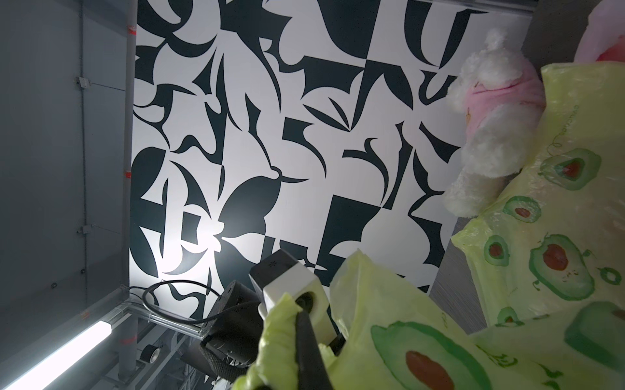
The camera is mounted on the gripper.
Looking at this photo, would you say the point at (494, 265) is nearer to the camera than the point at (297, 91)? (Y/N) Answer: Y
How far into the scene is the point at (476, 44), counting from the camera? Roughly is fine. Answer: 497 millimeters
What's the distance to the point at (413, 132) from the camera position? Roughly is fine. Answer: 555 millimeters
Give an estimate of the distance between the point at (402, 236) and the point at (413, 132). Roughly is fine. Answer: 263 millimeters
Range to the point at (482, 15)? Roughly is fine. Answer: 484 millimeters
